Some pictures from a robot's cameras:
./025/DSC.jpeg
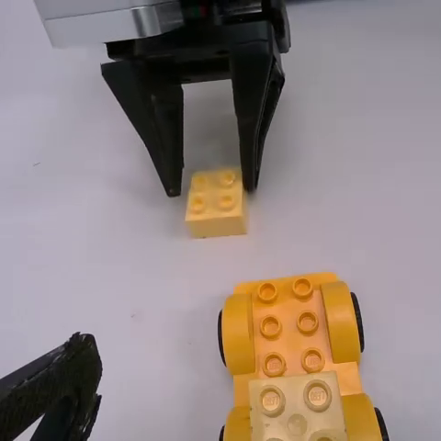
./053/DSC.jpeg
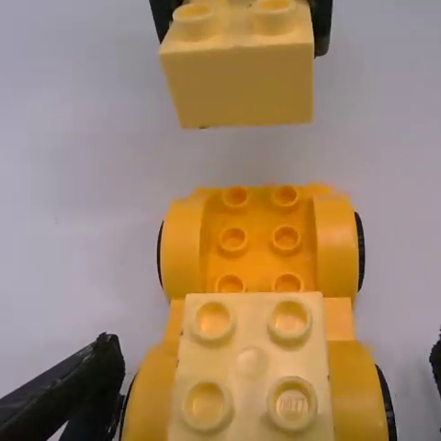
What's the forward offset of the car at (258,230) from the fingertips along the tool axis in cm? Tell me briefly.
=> 2.9 cm more.
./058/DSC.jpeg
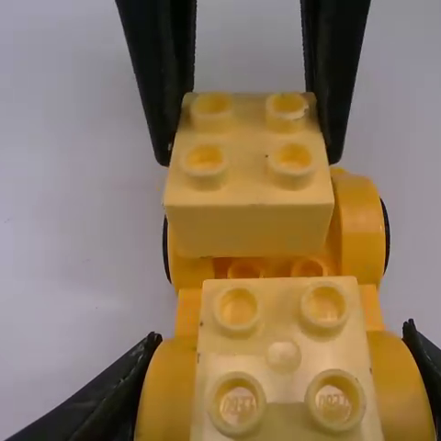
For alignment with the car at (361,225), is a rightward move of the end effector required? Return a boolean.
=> true
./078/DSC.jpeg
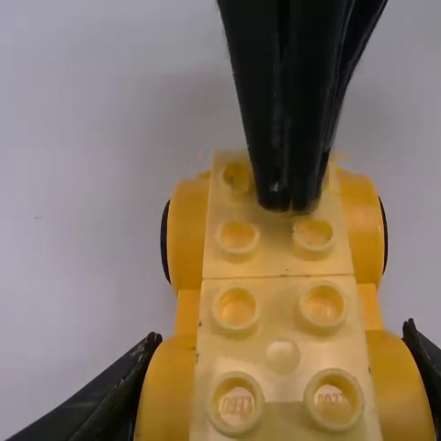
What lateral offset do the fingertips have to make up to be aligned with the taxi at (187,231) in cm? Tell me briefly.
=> Something like 2.1 cm to the left.
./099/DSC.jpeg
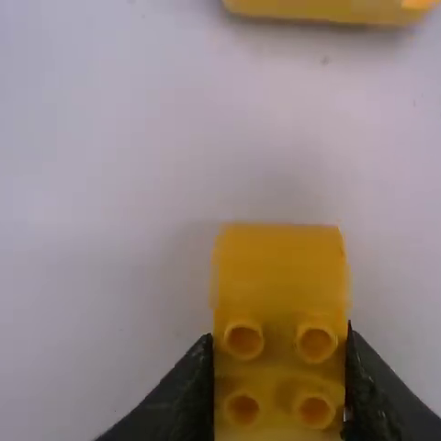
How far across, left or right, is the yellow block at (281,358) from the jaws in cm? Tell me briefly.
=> 0.2 cm to the right, more or less.
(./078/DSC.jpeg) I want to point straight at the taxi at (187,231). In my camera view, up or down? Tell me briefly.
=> It has to go up to point at the taxi at (187,231).
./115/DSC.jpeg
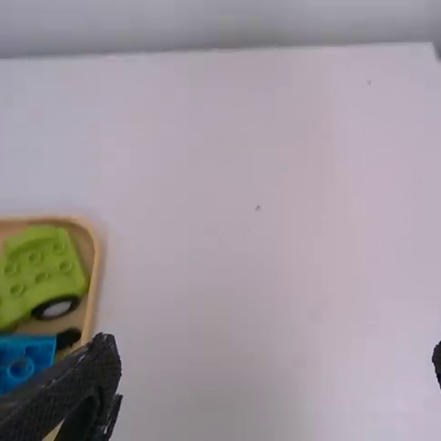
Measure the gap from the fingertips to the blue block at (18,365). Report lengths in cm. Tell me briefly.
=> 20.2 cm away.
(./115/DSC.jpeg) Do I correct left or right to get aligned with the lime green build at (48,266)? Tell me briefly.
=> The answer is left.
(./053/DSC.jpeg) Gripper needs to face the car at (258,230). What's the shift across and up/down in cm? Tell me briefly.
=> Correction is 0.4 cm to the left and 2.2 cm up.
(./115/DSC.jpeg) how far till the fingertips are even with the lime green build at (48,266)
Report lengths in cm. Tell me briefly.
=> Looks like 13.4 cm.
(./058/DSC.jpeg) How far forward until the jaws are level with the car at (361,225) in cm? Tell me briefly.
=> Close to 1.3 cm.
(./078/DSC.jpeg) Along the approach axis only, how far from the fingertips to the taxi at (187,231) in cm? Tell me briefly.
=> Something like 1.1 cm.
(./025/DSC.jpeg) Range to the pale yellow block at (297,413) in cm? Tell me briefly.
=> Depth: 12.1 cm.
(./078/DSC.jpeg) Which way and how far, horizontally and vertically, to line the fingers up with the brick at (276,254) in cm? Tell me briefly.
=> Move the gripper 0.1 cm to the right and 3.3 cm up.
